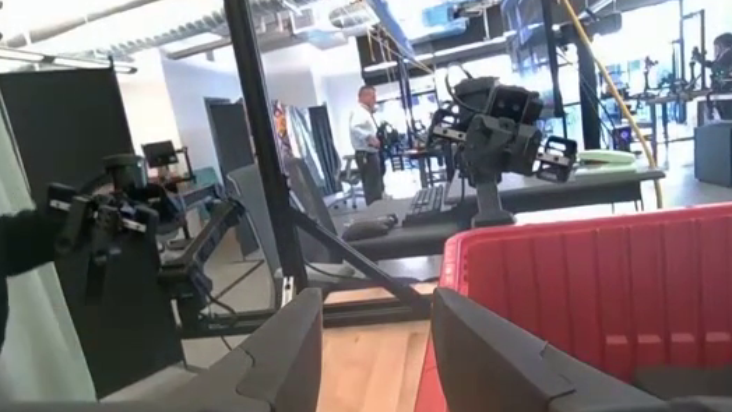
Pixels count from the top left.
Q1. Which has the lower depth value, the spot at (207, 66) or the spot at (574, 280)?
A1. spot at (574, 280)

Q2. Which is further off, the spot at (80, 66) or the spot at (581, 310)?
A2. spot at (80, 66)

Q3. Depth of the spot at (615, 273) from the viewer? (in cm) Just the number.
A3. 49.5

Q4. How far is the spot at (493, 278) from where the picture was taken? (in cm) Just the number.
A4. 52.1

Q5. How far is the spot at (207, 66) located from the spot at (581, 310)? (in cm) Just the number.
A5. 609.1

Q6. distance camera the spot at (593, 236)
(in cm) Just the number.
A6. 49.6

